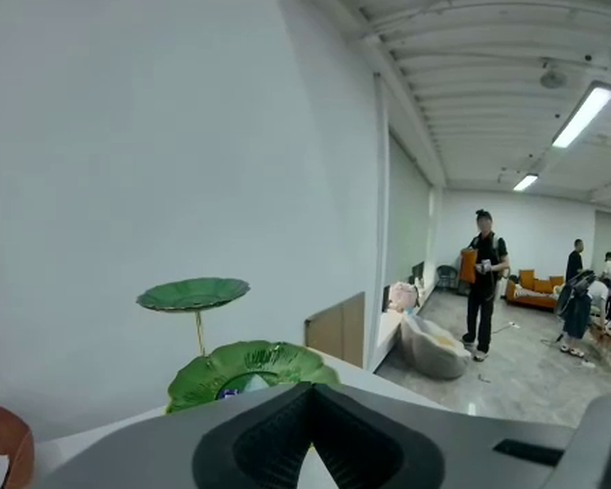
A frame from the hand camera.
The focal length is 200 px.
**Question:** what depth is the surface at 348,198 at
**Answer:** 115.2 centimetres.

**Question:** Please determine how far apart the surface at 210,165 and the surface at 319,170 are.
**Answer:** 52.2 centimetres.

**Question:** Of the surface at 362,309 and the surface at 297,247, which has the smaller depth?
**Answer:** The surface at 297,247.

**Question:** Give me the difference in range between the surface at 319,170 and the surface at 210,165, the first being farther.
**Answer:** 38.6 centimetres.

